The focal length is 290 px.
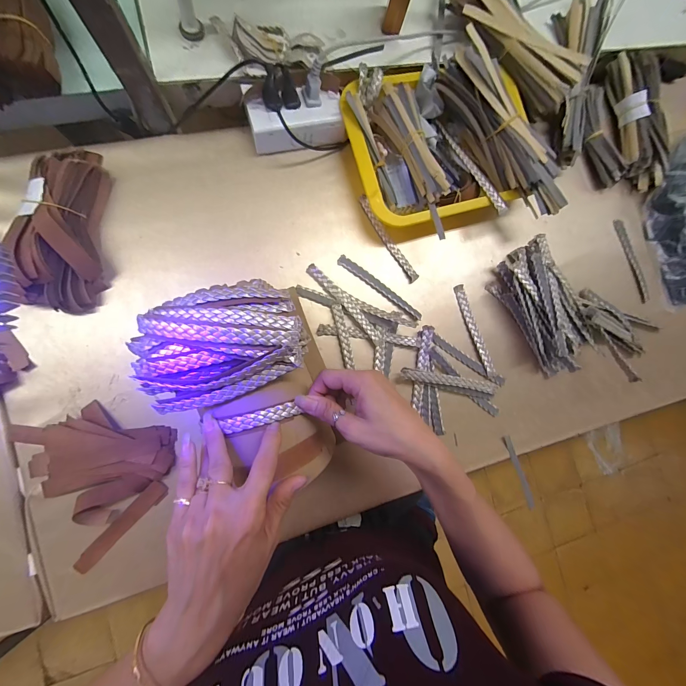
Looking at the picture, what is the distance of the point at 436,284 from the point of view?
419 millimetres

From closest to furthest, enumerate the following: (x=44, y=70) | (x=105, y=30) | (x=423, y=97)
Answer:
(x=105, y=30)
(x=44, y=70)
(x=423, y=97)

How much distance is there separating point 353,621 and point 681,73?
0.894m

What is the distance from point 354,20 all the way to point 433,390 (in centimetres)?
50.4

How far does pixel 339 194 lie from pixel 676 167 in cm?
52.5

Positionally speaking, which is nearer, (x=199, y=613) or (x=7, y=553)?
(x=199, y=613)

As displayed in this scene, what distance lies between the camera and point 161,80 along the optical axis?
1.145 feet

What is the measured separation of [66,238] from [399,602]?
46.3 cm

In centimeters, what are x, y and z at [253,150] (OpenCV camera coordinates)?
(-12.0, -25.7, 39.3)

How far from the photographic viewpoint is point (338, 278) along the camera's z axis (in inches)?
15.59

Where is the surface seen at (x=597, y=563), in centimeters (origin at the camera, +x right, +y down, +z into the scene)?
(111.6, 96.7, 129.3)

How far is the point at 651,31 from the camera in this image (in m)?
0.475

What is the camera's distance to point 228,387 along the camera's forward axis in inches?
9.76

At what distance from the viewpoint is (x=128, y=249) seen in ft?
1.176

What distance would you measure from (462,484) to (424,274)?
27.1 cm

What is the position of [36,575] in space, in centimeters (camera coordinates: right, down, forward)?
(-33.7, 25.5, 32.3)

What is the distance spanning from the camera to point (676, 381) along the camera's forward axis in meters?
0.516

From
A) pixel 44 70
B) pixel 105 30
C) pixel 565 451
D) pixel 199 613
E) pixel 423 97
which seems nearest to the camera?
pixel 199 613

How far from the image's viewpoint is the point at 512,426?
41.1cm

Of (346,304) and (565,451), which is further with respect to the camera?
(565,451)

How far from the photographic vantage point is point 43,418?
1.091ft

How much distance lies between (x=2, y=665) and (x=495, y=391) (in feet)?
5.113

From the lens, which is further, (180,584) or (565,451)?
(565,451)
